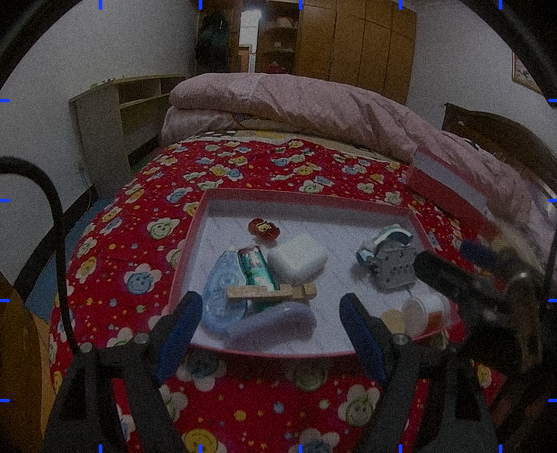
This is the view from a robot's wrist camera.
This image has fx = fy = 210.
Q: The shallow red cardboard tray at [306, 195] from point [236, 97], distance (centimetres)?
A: roughly 54.5 centimeters
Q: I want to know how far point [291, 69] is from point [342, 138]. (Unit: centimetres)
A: Just about 259.5 centimeters.
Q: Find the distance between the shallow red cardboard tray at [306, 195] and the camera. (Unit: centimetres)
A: Its depth is about 24.7 centimeters.
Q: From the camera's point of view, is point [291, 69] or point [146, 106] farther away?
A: My answer is point [291, 69].
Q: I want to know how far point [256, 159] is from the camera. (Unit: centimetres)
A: About 40.9 centimeters.
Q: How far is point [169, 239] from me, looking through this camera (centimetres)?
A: The depth is 21.8 centimeters.
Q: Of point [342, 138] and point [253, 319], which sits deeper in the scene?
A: Point [342, 138] sits farther back.
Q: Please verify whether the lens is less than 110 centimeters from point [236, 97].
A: Yes.
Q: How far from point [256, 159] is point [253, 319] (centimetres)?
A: The distance is about 33.9 centimeters.
